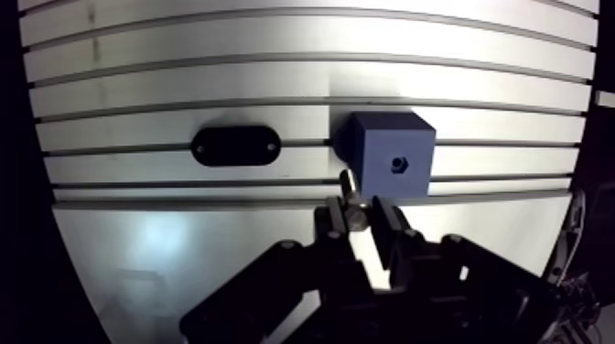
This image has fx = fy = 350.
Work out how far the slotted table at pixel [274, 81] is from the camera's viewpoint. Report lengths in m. The slotted table at pixel [274, 81] appears at a camera distance of 0.374 meters.
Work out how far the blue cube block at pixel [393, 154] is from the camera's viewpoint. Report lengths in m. The blue cube block at pixel [393, 154] appears at a camera distance of 0.337 meters.
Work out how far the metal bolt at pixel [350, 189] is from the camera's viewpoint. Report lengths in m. The metal bolt at pixel [350, 189] appears at a camera distance of 0.195 meters.
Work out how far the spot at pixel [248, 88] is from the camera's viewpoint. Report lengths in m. The spot at pixel [248, 88] appears at a camera distance of 0.377 meters.
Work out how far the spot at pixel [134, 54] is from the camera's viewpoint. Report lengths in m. The spot at pixel [134, 54] appears at a camera distance of 0.355 meters.
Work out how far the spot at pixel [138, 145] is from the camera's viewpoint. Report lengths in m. The spot at pixel [138, 145] appears at a camera distance of 0.409 meters.
